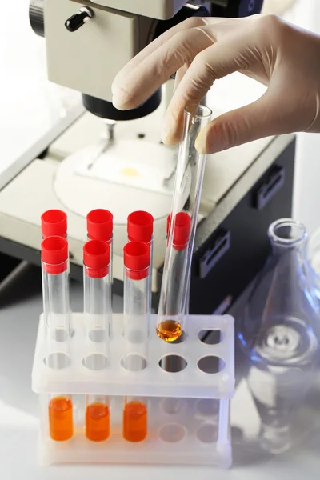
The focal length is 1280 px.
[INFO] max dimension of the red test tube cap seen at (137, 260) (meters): 0.022
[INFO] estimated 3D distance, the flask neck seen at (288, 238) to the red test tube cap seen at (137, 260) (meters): 0.139
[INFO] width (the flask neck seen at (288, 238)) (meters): 0.028
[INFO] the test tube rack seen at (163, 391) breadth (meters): 0.122
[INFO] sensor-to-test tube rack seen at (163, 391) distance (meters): 0.780
